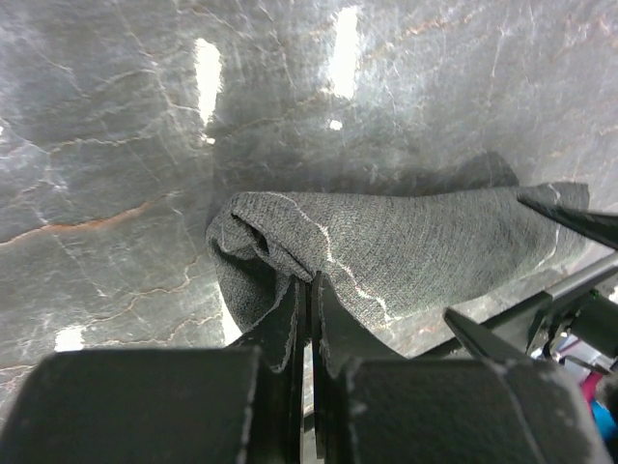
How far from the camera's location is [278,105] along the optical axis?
5.93 inches

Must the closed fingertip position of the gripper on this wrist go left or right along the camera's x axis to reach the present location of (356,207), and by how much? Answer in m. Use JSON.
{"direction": "right", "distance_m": 0.020}

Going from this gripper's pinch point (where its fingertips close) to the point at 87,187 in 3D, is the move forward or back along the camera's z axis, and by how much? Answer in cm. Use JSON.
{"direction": "back", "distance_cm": 2.1}

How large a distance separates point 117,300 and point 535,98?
26.3cm

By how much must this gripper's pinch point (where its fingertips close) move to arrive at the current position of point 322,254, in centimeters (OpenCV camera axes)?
(0.5, -1.0, 0.0)

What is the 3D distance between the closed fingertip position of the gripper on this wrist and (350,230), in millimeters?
28

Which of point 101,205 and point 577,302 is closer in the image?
point 101,205

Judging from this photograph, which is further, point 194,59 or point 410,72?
point 410,72

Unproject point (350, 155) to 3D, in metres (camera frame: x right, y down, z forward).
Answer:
(0.017, -0.038, 0.182)

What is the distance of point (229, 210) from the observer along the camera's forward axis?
145mm

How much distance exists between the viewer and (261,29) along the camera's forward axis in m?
0.13

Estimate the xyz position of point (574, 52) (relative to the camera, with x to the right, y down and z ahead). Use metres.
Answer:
(0.165, -0.115, 0.238)

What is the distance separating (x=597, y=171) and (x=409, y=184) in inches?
9.58

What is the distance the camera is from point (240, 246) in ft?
0.49

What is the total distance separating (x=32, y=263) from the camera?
13.0cm

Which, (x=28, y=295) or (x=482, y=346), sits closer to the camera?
(x=28, y=295)

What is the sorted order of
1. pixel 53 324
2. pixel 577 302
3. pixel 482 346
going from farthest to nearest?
pixel 577 302 > pixel 482 346 > pixel 53 324

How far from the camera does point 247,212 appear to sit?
14.1 cm

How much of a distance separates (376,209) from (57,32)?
129 mm

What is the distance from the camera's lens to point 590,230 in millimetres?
169

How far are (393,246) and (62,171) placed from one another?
129 mm

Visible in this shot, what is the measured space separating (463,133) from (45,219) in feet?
0.68

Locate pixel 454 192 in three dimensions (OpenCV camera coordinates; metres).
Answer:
(0.081, -0.023, 0.218)

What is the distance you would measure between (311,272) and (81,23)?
0.11 m

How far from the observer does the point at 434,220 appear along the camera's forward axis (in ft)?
0.62

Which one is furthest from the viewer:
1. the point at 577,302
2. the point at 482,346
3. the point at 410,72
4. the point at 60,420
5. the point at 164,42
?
the point at 577,302

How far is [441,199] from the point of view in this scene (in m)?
0.20
